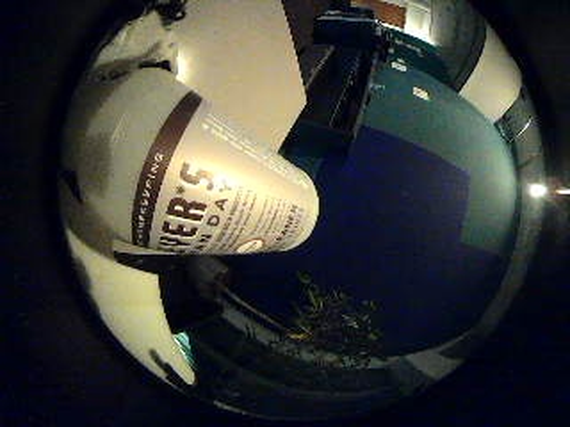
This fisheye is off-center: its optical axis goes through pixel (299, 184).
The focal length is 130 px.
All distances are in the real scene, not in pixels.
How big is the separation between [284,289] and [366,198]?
4.628 feet

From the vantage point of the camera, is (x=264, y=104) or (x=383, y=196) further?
(x=383, y=196)

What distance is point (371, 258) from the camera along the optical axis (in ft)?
3.92

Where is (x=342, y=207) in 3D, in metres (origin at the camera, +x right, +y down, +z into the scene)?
(0.431, 0.296, 1.402)

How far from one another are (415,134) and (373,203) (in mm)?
1176

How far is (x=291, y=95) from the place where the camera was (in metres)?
0.54

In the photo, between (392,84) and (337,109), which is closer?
(337,109)

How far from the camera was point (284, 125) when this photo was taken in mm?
591

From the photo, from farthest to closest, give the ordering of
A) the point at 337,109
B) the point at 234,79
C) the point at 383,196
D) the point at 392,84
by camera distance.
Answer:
the point at 392,84 > the point at 383,196 > the point at 337,109 > the point at 234,79

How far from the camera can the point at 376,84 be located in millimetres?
1593

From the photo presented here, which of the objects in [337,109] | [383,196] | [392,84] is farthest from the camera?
[392,84]

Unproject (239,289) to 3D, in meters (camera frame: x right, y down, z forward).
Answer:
(-0.855, 1.472, 1.364)

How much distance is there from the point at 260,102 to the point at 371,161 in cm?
141.6

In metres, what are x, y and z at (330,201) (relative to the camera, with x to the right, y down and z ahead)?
(0.301, 0.241, 1.446)

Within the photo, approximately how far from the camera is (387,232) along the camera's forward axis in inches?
48.42

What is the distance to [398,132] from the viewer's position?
1.47 meters

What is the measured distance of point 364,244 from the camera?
1252 millimetres

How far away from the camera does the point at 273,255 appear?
141.5 centimetres

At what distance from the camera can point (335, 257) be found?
50.41 inches

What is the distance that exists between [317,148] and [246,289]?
1.98 m

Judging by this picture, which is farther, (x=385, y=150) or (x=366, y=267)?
(x=385, y=150)

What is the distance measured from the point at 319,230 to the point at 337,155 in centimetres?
82.7

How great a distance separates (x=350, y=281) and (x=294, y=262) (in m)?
0.65
